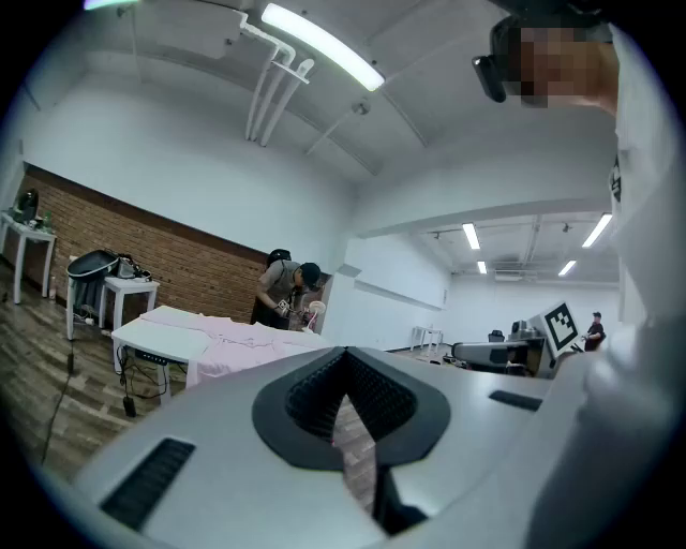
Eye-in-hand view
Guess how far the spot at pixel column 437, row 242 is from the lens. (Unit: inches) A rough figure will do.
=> About 155 in.
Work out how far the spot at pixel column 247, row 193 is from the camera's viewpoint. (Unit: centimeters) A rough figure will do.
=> About 166 cm.
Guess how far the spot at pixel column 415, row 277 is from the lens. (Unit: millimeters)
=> About 4064 mm.
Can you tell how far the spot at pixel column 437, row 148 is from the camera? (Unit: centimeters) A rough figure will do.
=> About 159 cm.
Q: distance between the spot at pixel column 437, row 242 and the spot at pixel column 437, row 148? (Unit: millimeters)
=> About 2800 mm.
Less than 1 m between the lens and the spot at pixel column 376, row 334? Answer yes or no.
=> No.
